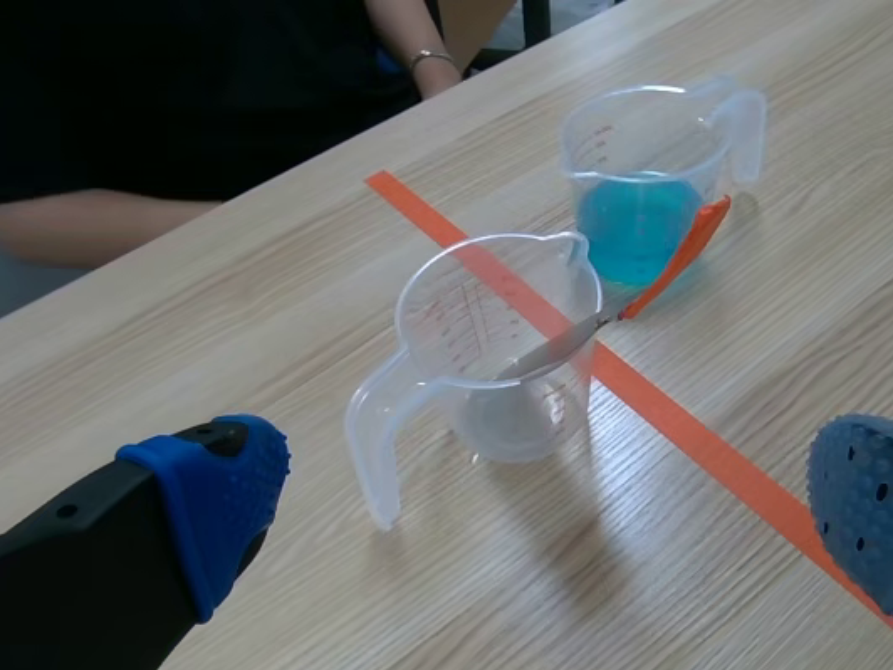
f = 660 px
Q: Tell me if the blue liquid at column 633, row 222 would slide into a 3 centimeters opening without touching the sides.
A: nope
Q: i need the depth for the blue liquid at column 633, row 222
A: Looks like 37.1 centimeters.
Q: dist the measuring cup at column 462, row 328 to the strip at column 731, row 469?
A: Close to 15.6 centimeters.
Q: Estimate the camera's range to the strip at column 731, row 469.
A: 33.2 centimeters or so.
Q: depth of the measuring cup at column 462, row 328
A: Approximately 35.4 centimeters.
